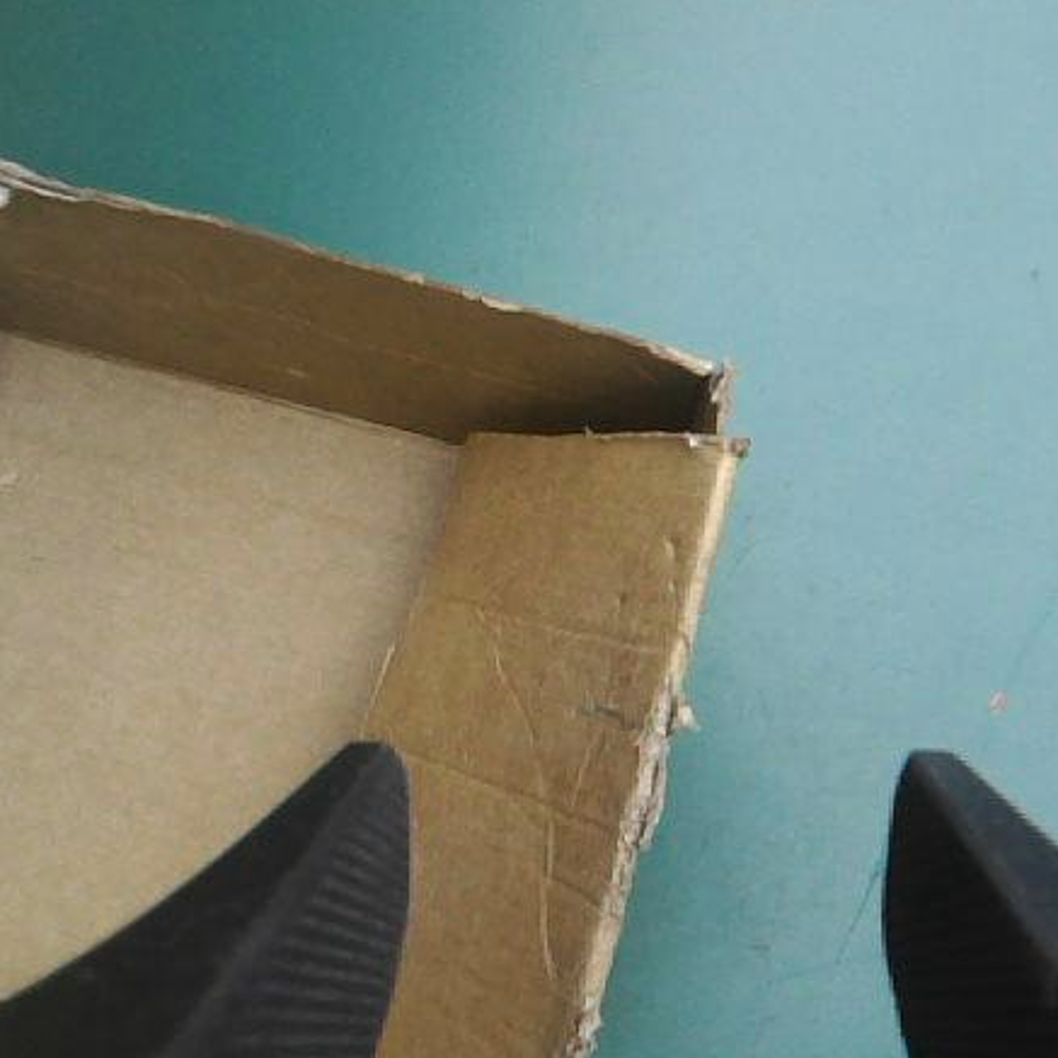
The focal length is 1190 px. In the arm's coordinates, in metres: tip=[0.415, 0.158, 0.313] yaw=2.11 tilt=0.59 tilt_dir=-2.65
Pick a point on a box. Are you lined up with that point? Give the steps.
Box: pixel (228, 495)
Where the gripper would land: (611, 808)
Offset right in the picture ≈ -0.103 m
Offset up in the picture ≈ 0.079 m
Picture right, in the arm's axes = (cos(yaw), sin(yaw)) = (cos(2.11), sin(2.11)) = (-0.513, 0.858)
Picture up, in the arm's axes = (-sin(yaw), cos(yaw)) = (-0.858, -0.513)
Move = offset right × picture right + offset up × picture up = -0.103 × (-0.513, 0.858) + 0.079 × (-0.858, -0.513) = (-0.015, -0.129) m
Goal = tip + move = (0.415, 0.158) + (-0.015, -0.129) = (0.400, 0.029) m
Distance to move = √((-0.015)² + (-0.129)²) = 0.130 m
Lined up (within 0.02 m)? 0.130 ≥ 0.02, so no
